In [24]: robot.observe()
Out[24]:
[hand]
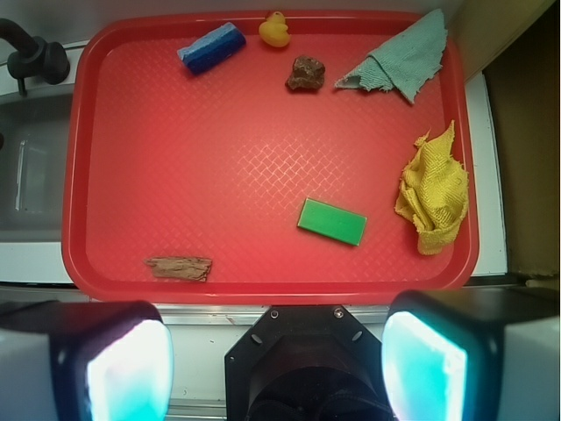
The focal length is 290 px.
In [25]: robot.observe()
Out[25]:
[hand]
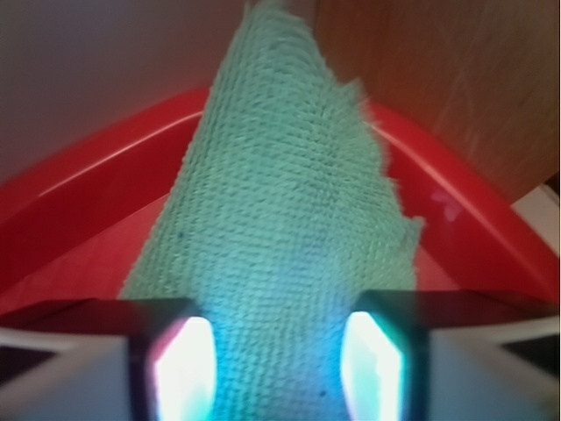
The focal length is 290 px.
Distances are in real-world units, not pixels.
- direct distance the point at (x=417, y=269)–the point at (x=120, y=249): 83 mm.
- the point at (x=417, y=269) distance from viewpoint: 77 mm.
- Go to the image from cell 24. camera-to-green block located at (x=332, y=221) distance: 284 mm.
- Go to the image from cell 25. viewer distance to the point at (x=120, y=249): 81 mm.
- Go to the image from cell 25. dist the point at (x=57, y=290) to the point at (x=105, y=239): 19 mm.
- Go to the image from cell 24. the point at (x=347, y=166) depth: 298 mm.
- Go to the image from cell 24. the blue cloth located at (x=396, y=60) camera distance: 286 mm.
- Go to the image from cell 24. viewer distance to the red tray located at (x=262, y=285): 288 mm.
